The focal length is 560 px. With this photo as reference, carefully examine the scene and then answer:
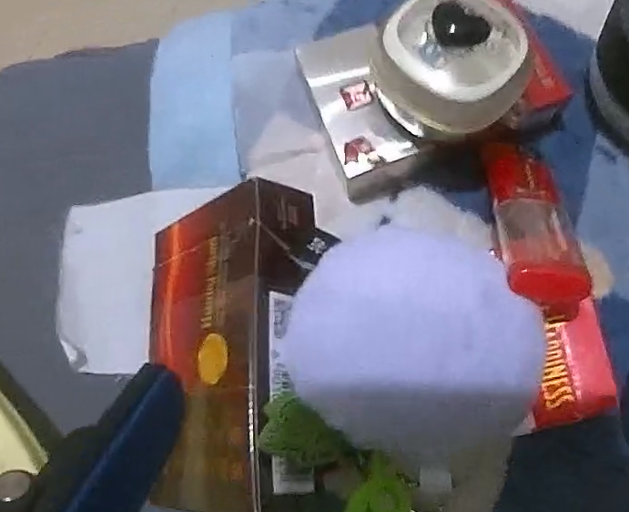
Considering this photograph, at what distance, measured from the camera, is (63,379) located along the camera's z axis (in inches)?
6.82

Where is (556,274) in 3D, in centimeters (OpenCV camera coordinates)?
(5.4, 0.5, 11.6)

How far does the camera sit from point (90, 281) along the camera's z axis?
185mm

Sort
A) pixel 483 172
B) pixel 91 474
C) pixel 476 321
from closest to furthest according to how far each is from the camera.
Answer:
pixel 91 474, pixel 476 321, pixel 483 172

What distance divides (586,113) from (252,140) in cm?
11.9

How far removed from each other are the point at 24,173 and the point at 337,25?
150 mm

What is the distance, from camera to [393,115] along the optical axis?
15.8 cm

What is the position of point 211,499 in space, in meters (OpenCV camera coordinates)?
(-0.024, 0.054, 0.116)

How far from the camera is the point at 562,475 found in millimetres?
139

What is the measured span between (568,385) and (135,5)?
3.256 feet

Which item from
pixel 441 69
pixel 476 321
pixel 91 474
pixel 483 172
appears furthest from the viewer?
pixel 483 172

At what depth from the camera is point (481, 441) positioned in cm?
11.1

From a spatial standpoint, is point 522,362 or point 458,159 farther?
point 458,159

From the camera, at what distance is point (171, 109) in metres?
0.204

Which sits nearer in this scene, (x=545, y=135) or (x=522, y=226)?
(x=522, y=226)

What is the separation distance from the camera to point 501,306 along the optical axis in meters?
0.114

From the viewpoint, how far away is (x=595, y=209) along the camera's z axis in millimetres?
162

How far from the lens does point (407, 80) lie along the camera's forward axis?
13.9 centimetres

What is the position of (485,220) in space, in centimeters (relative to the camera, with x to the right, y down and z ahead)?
(5.3, -1.1, 16.9)

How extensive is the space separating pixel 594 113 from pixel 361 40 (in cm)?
8.7

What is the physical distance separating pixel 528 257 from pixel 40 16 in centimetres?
110.1

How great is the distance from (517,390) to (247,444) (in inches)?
2.28

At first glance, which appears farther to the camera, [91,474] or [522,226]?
[522,226]
